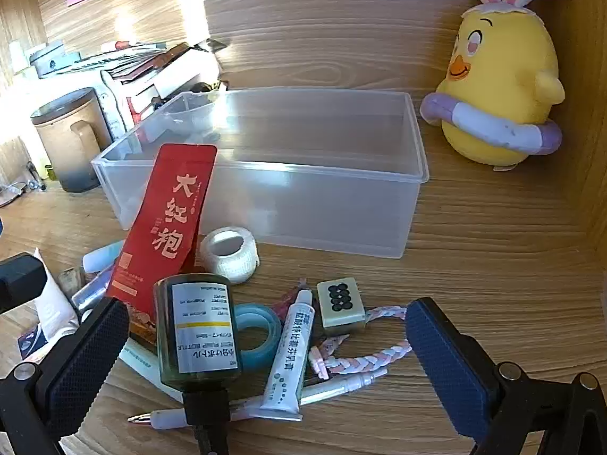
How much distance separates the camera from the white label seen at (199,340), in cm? approximately 14cm
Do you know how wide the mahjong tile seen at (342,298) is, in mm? approximately 25mm
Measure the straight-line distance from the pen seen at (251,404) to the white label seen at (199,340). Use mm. approximately 48mm
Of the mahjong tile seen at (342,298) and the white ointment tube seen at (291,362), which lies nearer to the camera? the white ointment tube
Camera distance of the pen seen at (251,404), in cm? approximately 15cm
